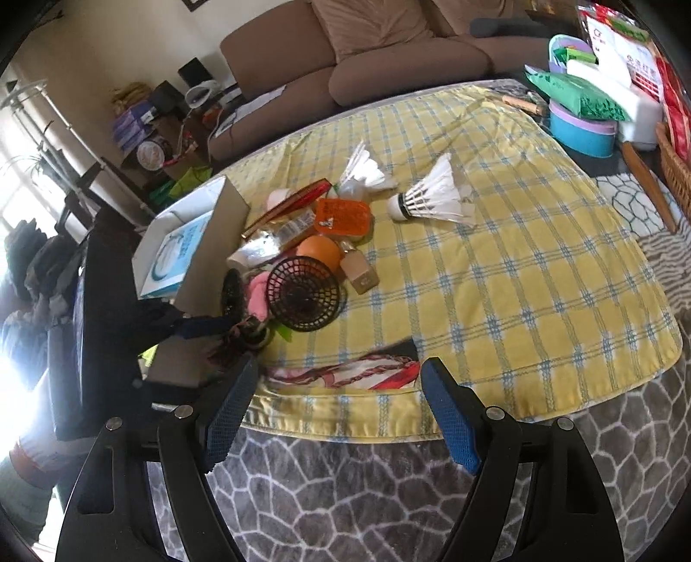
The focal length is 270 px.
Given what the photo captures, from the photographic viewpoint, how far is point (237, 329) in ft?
0.741

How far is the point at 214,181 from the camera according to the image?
34.2 cm

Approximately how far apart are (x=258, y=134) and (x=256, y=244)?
907 millimetres

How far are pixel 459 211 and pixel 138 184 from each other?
2068 mm

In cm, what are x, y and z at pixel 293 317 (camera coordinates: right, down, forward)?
(-3.9, 2.6, 22.5)

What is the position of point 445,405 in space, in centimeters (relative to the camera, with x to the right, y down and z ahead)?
(3.9, 4.4, 8.5)

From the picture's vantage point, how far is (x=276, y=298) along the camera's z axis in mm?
225

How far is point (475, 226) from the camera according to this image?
0.212m

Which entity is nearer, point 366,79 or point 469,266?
point 469,266

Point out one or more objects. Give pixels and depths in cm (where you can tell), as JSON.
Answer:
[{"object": "desk", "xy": [540, 277], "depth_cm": 16.2}, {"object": "pale wall", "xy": [108, 48]}, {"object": "brown sofa", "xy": [390, 51]}, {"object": "grey rug", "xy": [346, 497], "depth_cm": 13.9}]

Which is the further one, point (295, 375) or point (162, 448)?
point (295, 375)

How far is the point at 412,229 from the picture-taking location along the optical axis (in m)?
0.239

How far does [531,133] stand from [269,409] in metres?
0.434

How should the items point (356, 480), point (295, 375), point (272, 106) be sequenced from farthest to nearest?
point (272, 106), point (295, 375), point (356, 480)

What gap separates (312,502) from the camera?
0.473 ft

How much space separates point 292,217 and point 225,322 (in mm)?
119

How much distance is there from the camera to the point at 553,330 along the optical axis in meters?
0.139

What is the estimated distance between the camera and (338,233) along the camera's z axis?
241 mm
